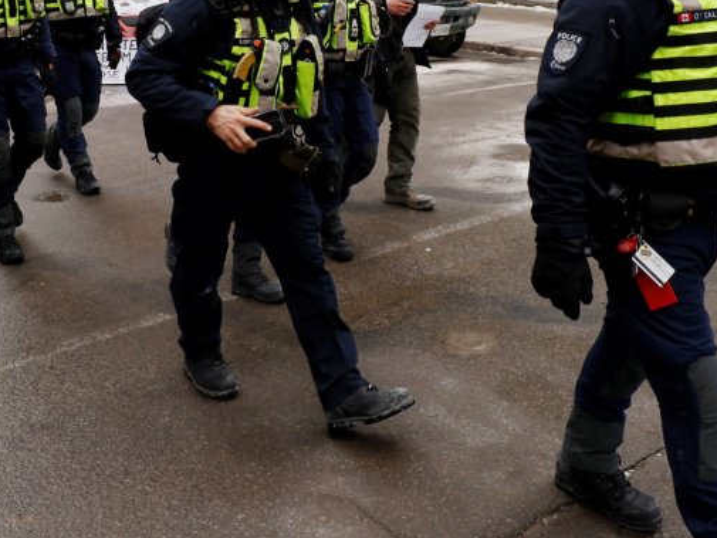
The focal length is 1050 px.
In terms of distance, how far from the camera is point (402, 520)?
3391 mm

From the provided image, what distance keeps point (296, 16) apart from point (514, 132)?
633 cm

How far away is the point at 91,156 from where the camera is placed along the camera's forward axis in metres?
8.65

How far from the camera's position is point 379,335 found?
4906mm

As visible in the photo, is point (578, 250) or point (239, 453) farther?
point (239, 453)

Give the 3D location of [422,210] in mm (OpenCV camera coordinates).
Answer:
(410, -394, 7003)

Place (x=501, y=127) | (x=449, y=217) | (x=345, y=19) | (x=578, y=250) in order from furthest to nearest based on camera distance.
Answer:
(x=501, y=127), (x=449, y=217), (x=345, y=19), (x=578, y=250)

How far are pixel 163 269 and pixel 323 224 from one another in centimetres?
95

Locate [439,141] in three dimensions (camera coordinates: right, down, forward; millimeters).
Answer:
(703, -1141, 9336)

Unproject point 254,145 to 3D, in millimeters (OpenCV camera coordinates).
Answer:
(-350, -416, 3478)

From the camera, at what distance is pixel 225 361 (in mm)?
4470

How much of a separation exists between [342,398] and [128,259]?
8.18ft

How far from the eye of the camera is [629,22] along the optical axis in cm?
262

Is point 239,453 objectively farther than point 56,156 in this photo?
No

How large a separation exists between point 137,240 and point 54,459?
274 centimetres

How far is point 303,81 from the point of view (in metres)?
3.75

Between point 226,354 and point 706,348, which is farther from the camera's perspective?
point 226,354

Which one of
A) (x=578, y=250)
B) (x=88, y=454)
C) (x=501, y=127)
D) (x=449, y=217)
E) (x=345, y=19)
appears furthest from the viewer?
(x=501, y=127)

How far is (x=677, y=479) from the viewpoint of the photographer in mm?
2899

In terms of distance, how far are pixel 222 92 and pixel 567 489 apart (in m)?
1.75

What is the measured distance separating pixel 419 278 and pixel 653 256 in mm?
2982

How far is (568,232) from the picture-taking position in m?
2.73

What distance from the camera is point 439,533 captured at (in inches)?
131
